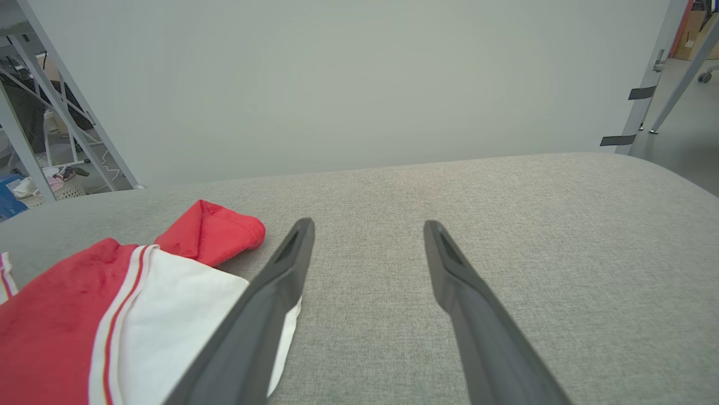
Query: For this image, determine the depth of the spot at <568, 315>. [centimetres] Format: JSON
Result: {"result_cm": 17.8}
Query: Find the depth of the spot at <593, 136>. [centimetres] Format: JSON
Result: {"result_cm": 54.3}
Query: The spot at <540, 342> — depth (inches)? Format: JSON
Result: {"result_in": 6.6}
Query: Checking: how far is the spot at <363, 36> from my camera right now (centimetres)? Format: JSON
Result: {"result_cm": 48.7}
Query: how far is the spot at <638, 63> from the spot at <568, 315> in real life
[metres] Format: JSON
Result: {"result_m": 0.554}
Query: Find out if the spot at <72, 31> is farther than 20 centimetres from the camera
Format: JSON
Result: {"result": true}
